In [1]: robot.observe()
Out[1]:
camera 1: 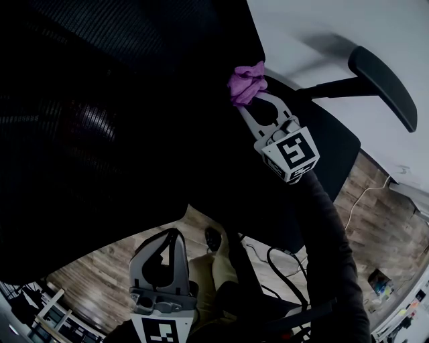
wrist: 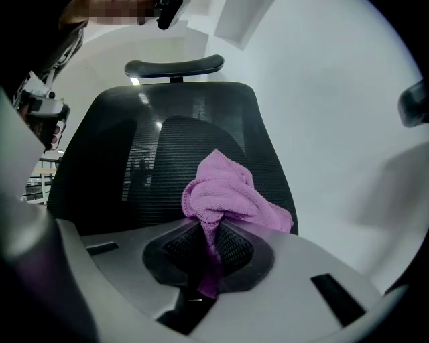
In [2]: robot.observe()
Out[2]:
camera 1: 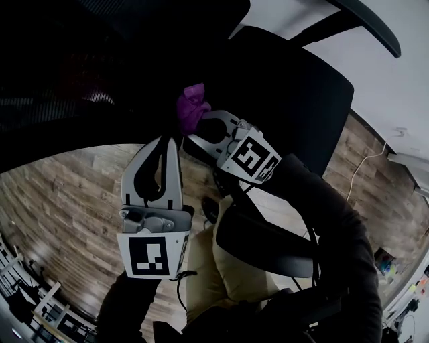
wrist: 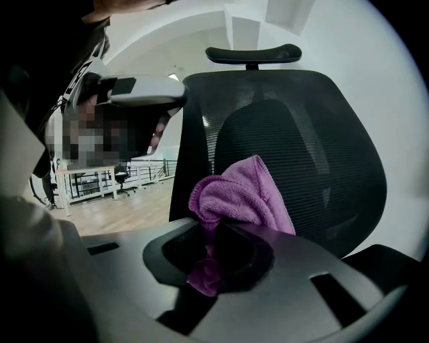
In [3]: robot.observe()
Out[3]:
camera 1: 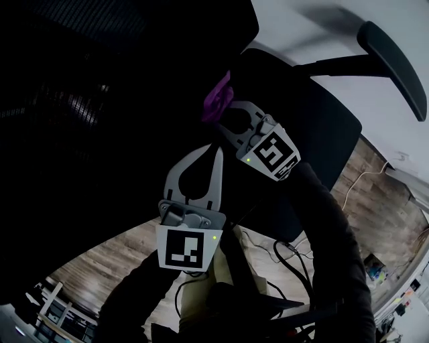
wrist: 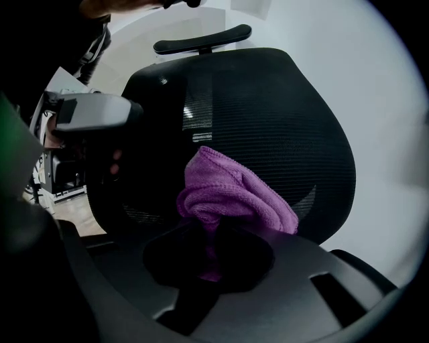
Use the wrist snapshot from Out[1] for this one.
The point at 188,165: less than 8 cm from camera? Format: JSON {"estimate": false}
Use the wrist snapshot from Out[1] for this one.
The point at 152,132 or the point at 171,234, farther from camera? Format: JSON {"estimate": "point at 152,132"}
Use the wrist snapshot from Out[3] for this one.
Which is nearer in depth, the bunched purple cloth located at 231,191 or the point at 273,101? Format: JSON {"estimate": "bunched purple cloth located at 231,191"}
